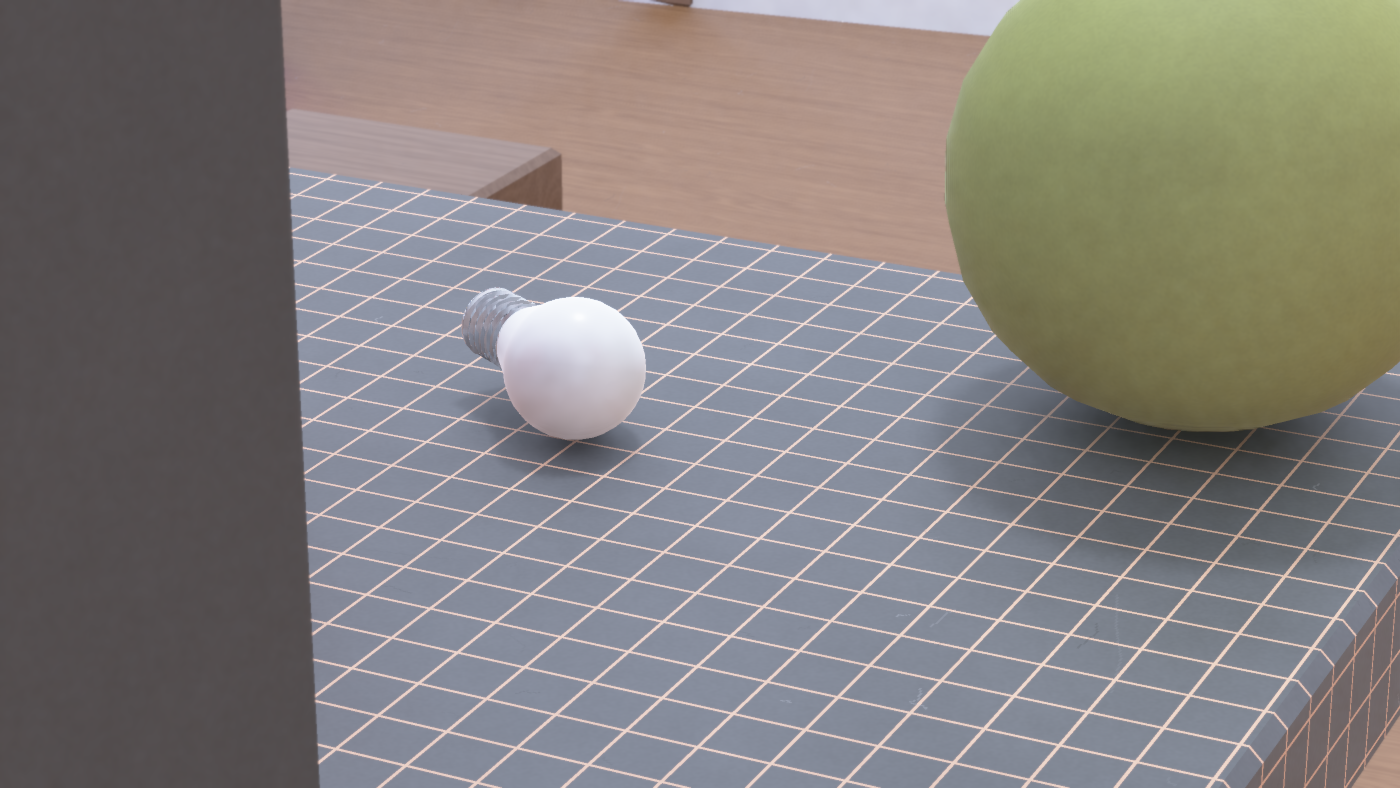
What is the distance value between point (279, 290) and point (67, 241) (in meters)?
0.02

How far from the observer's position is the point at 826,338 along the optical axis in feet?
1.94

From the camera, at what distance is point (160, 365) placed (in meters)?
0.25

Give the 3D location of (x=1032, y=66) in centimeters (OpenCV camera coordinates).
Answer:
(5.0, -4.9, 52.6)

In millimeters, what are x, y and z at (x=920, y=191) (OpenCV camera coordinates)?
(180, -166, 2843)

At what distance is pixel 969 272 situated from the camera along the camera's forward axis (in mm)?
544

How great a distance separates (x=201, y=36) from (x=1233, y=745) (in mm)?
244

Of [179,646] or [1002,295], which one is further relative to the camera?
[1002,295]

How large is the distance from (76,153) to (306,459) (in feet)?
1.01

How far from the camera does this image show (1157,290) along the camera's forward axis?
1.688 feet

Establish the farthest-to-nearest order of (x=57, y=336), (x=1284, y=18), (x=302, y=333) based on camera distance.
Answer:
1. (x=302, y=333)
2. (x=1284, y=18)
3. (x=57, y=336)

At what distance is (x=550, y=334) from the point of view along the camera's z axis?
21.24 inches

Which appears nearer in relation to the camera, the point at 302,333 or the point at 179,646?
the point at 179,646

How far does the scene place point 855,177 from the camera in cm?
287.8

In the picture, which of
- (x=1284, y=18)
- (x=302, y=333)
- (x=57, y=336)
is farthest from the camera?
(x=302, y=333)

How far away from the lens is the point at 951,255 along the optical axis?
2698 mm

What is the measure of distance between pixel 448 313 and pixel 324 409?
47mm

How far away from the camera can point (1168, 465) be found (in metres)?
0.54

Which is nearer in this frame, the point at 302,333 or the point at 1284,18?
the point at 1284,18

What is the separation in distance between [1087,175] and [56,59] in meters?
0.30

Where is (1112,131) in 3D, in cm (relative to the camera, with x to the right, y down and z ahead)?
(6.1, -3.9, 51.4)

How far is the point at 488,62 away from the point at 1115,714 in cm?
276.3

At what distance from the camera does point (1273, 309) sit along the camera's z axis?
20.24 inches
